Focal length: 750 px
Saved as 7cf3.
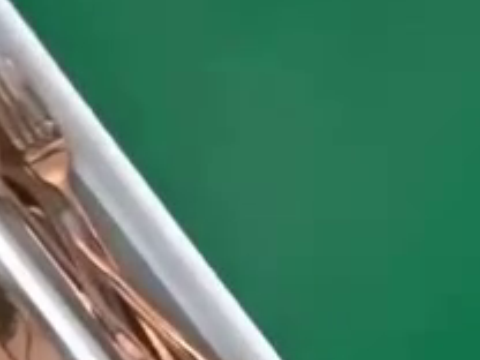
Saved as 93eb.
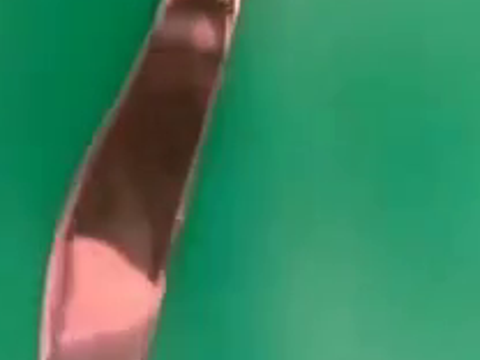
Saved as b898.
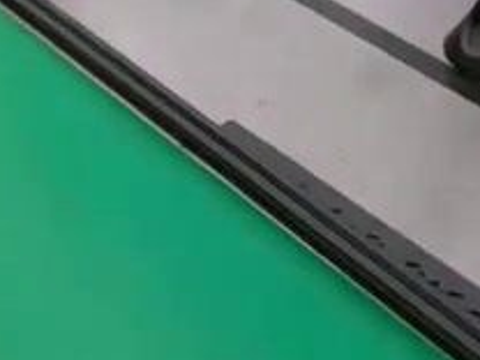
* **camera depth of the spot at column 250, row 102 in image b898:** 73 inches
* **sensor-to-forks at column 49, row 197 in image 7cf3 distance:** 12 inches
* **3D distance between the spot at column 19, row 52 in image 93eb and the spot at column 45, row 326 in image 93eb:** 2 inches
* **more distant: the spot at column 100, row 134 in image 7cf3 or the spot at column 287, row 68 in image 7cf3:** The spot at column 287, row 68 in image 7cf3
